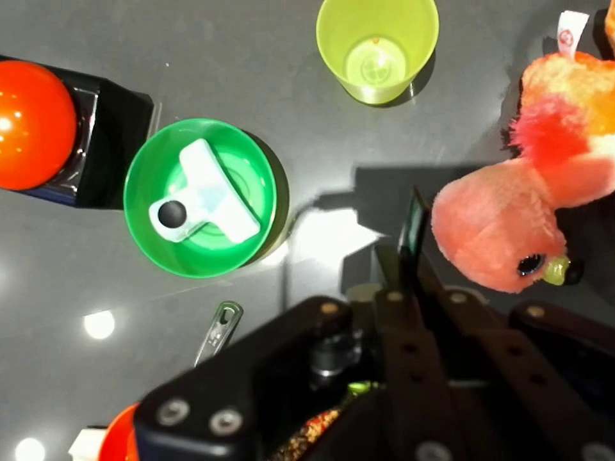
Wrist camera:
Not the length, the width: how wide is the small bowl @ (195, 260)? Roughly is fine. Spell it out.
Thirteen centimetres
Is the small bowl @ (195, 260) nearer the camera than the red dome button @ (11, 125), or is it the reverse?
The red dome button
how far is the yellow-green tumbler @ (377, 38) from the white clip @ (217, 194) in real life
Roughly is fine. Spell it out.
Eighteen centimetres
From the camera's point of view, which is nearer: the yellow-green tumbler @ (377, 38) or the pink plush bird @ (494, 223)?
The pink plush bird
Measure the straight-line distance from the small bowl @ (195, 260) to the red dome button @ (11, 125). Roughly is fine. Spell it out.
Sixteen centimetres
